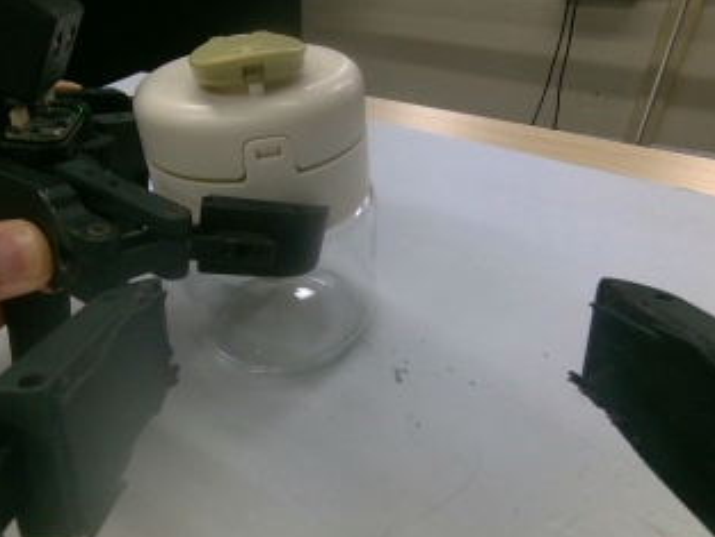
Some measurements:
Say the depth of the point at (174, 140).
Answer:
5.7 inches
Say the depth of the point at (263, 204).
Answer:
5.6 inches
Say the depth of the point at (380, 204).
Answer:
12.4 inches
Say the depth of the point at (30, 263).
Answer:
4.6 inches
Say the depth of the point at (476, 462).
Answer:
6.9 inches
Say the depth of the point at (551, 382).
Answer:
8.0 inches
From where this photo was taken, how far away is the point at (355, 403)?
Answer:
7.7 inches
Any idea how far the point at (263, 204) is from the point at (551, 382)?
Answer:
5.4 inches
